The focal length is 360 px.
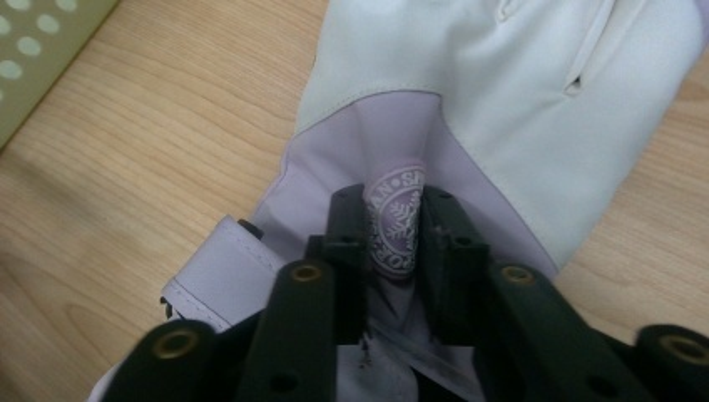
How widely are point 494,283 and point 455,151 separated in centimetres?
5.2

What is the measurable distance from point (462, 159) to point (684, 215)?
0.365 ft

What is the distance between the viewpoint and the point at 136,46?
0.204 m

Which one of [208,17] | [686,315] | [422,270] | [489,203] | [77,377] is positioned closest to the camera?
[422,270]

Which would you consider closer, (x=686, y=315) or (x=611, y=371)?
(x=611, y=371)

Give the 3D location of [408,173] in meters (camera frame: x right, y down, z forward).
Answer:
(0.014, -0.007, 0.093)

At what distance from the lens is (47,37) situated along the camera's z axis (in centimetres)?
18.7

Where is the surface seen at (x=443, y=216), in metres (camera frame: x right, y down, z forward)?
(0.021, 0.004, 0.085)

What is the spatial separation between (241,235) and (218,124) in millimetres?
107

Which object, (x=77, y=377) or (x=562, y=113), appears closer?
(x=562, y=113)

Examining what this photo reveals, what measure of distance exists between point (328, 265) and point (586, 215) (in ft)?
0.286

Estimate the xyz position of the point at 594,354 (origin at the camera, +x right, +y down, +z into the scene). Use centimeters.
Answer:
(3.3, 2.1, 5.0)

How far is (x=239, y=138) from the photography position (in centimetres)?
18.1

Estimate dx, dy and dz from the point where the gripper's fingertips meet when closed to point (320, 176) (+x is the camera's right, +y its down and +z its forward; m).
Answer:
(-0.020, -0.014, 0.004)

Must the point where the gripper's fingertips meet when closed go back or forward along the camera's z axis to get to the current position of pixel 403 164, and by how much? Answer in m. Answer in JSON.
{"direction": "back", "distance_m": 0.019}

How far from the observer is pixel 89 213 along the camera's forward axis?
0.180 meters

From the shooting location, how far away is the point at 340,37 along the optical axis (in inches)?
3.93

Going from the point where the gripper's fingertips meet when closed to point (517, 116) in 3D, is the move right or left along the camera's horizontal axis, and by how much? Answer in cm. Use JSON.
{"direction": "right", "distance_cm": 4.1}

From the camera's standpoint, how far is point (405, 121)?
9.2 cm

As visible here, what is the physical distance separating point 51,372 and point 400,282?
17.0 cm

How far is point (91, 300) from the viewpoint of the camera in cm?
16.8

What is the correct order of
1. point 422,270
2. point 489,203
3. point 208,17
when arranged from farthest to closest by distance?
point 208,17
point 489,203
point 422,270

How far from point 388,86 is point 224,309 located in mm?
71

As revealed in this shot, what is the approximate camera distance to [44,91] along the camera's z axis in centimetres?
19.7

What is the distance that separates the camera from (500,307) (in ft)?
0.207

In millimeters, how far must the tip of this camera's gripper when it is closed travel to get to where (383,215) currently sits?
20

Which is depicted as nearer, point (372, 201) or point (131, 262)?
point (372, 201)
